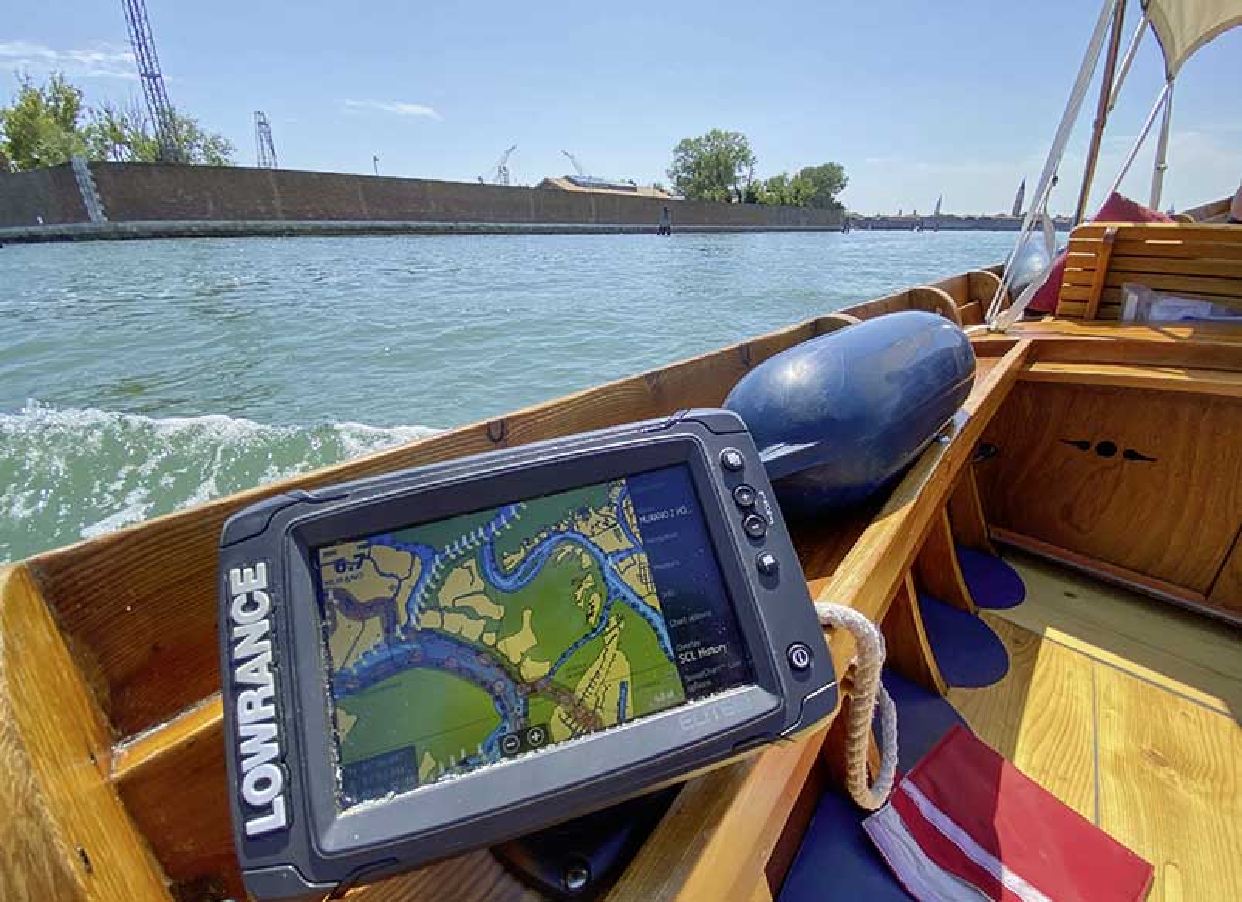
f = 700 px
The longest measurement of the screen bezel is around 18 centimetres.
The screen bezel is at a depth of 25 centimetres.
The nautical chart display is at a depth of 28 centimetres.
